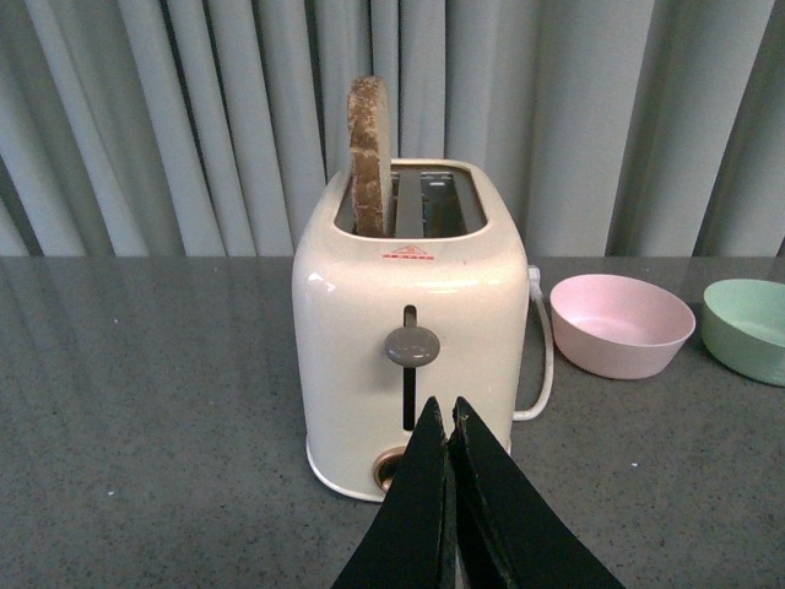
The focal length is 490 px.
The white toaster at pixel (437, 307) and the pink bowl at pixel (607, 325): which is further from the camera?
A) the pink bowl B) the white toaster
A)
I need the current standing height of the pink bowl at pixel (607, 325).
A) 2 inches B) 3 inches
A)
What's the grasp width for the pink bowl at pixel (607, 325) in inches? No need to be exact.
4 inches.
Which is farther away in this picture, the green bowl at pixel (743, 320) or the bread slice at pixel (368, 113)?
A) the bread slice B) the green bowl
B)
